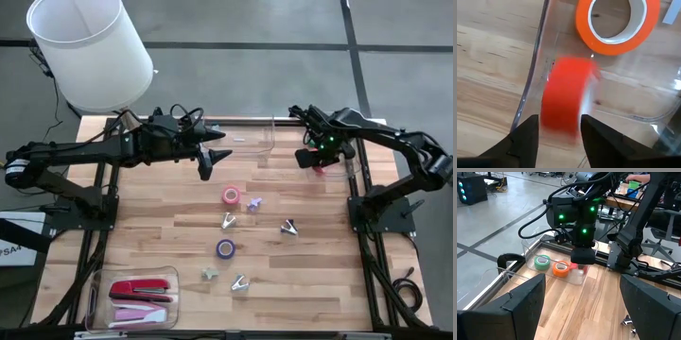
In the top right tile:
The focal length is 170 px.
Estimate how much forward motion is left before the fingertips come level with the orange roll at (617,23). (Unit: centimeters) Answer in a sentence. Depth-wise, along the approach, the orange roll at (617,23) lies in front of the fingers by 7.1cm.
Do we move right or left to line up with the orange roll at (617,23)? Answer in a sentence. To grasp the orange roll at (617,23), the jaws have to slide right.
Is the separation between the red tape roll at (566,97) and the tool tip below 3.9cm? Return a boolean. true
